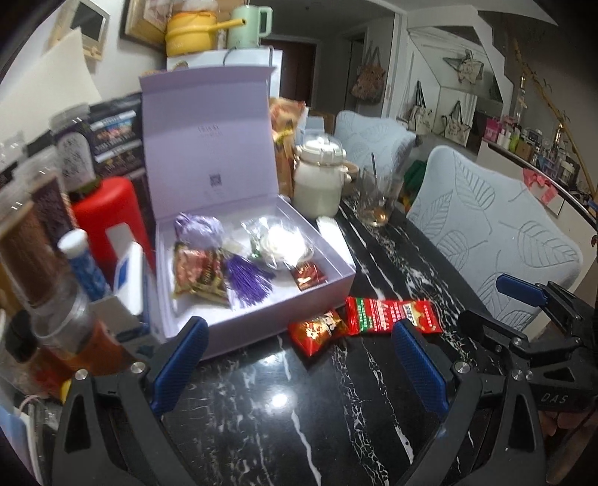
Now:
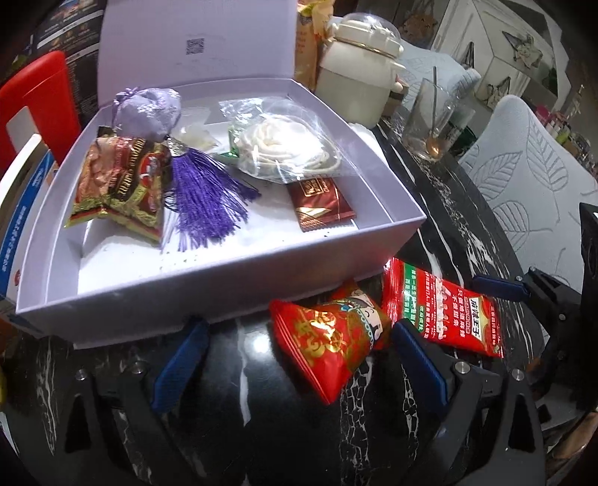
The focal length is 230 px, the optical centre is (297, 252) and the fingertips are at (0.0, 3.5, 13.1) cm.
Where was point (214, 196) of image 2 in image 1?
[252, 279]
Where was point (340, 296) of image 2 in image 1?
[317, 315]
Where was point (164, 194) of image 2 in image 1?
[224, 280]
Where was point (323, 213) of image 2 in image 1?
[309, 280]
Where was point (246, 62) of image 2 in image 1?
[249, 188]
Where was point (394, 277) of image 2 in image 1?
[351, 305]
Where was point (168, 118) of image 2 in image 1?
[219, 237]
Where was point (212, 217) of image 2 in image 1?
[254, 289]
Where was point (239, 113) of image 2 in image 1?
[254, 229]
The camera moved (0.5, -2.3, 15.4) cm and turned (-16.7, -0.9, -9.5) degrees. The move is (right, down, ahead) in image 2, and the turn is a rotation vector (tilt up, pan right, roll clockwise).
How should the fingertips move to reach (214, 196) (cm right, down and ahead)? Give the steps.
Same point in image 1: (252, 279)
Lens distortion: too large to triangulate
Estimated depth ~ 15.4 cm
Right of the camera ~ -6.0 cm
Down from the camera ~ -4.0 cm
From the fingertips = (right, down, depth) - fingertips = (-6.0, -4.0, 15.4) - (0.0, 3.5, 13.1) = (-6.0, -7.5, 2.3) cm
Would the fingertips close on that exact spot? no
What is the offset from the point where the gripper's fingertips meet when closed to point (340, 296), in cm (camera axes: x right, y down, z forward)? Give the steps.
Same point in image 1: (317, 315)
Lens distortion: too large to triangulate
Estimated depth ~ 12.7 cm
Right of the camera = (x - centre x) * depth / focal length = (340 - 297) * 12.7 / 230 = 2.4 cm
Down from the camera = (y - centre y) * depth / focal length = (296 - 252) * 12.7 / 230 = 2.4 cm
From the fingertips = (right, down, depth) - fingertips = (2.4, 2.4, 12.7) - (0.0, 3.5, 13.1) = (2.4, -1.1, -0.4) cm
Would the fingertips close on that exact spot? maybe
